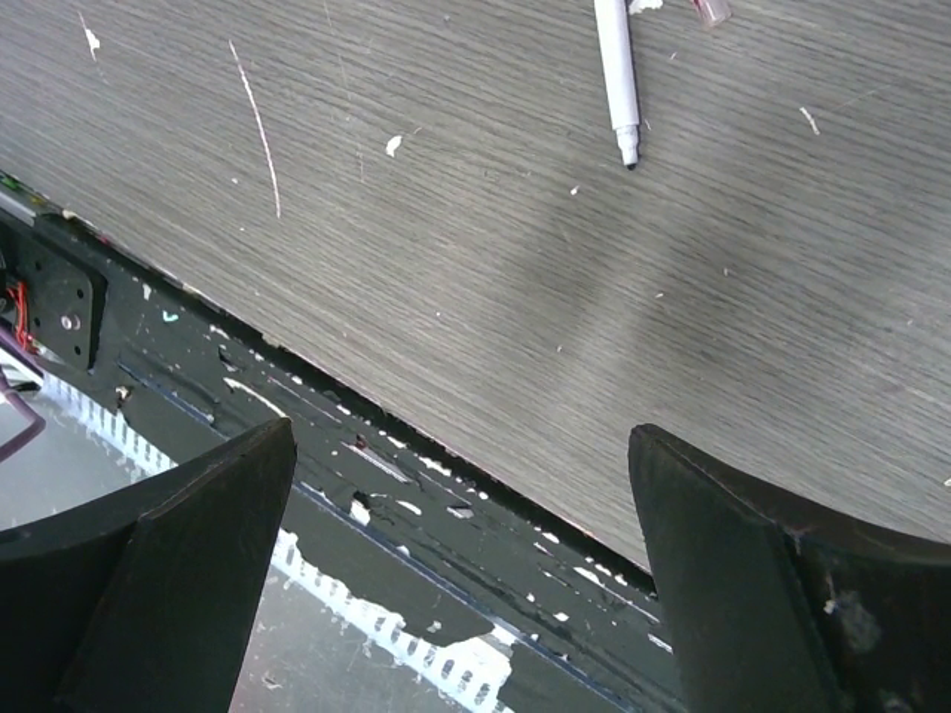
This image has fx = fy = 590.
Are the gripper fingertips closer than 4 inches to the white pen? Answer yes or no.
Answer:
No.
